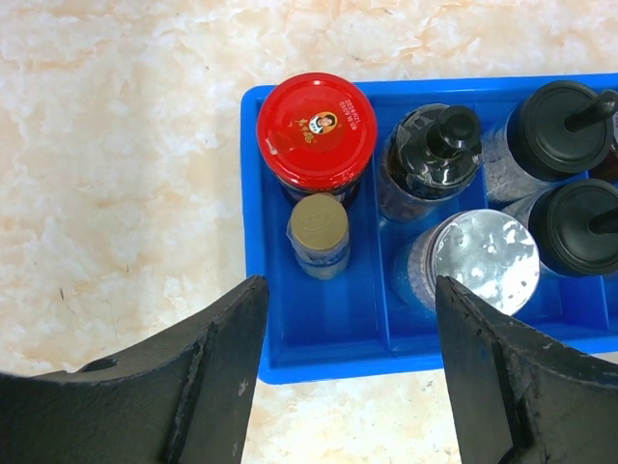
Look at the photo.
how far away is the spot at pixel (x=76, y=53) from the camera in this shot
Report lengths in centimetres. 38.9 cm
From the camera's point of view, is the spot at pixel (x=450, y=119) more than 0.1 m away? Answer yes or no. yes
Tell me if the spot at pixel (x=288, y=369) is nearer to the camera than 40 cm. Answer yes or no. yes
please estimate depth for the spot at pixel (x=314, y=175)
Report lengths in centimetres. 22.5 cm
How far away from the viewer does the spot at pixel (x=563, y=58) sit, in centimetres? 37.4 cm
